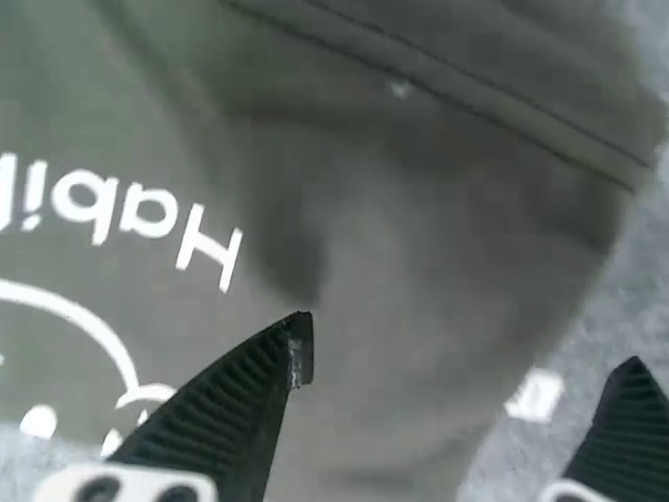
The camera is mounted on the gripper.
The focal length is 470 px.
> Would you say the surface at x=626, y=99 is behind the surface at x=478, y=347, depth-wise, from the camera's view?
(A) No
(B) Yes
A
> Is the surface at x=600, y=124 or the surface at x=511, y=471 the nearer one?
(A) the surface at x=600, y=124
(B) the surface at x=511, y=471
A
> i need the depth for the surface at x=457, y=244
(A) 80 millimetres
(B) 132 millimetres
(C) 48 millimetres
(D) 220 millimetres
B
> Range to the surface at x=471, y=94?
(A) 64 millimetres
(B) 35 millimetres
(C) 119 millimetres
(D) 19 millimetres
C
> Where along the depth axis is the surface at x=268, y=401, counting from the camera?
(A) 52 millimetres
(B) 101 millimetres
B
